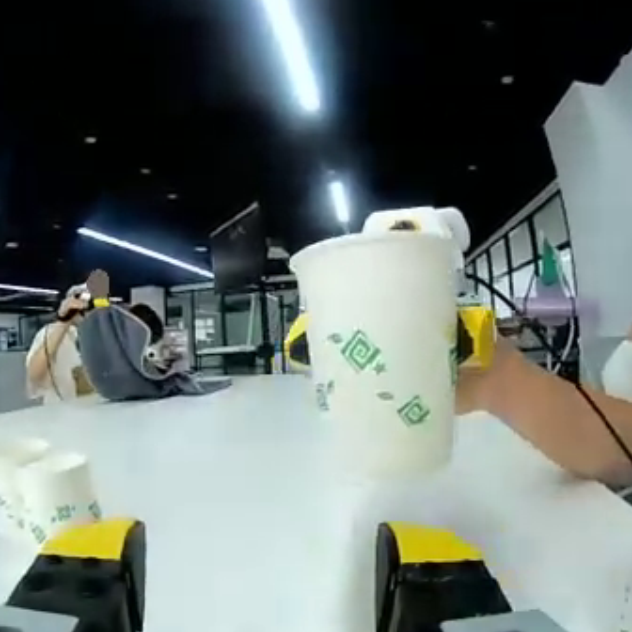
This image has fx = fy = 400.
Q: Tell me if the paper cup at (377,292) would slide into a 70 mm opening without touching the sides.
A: yes
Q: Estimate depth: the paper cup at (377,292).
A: about 12.4 cm
